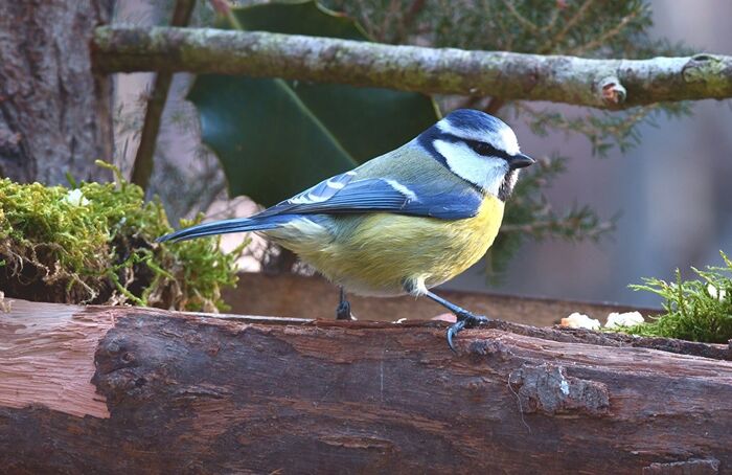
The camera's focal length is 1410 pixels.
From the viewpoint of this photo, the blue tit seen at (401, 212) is 42.2 cm away.
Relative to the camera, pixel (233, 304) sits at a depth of 54.2 cm.
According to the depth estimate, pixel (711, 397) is 34.4 cm from the camera.
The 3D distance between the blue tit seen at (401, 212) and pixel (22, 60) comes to 17.6 cm.
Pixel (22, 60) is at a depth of 51.6 cm.
